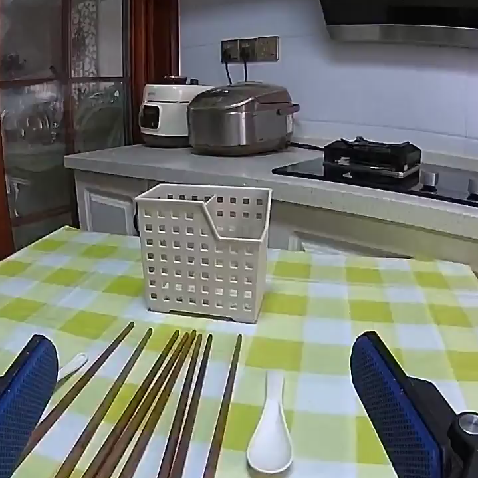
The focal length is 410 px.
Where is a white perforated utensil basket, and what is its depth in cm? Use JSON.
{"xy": [203, 238], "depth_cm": 46.1}
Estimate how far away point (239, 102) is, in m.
1.11
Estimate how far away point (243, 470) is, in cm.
27.6
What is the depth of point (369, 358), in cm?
10.7
